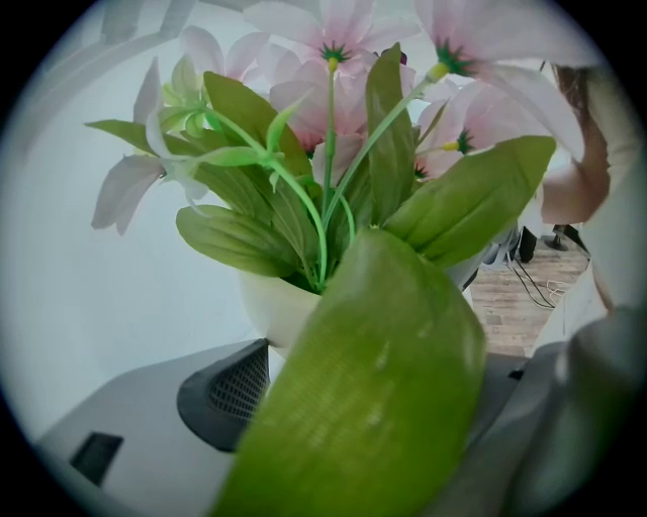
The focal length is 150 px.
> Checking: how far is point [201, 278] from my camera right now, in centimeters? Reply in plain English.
Point [201, 278] has a depth from the camera of 33.0 centimeters.
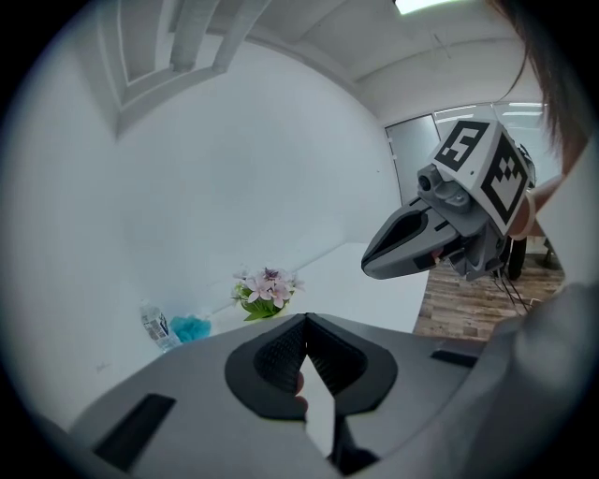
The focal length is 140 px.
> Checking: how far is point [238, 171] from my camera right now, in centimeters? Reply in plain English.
Point [238, 171] has a depth from the camera of 55.3 centimeters.
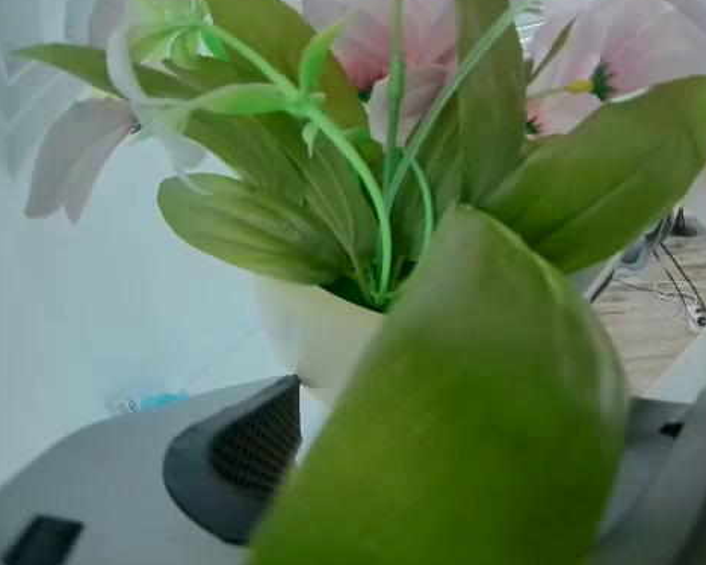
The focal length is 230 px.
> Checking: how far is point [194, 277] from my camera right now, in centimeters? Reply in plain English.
Point [194, 277] has a depth from the camera of 70.7 centimeters.
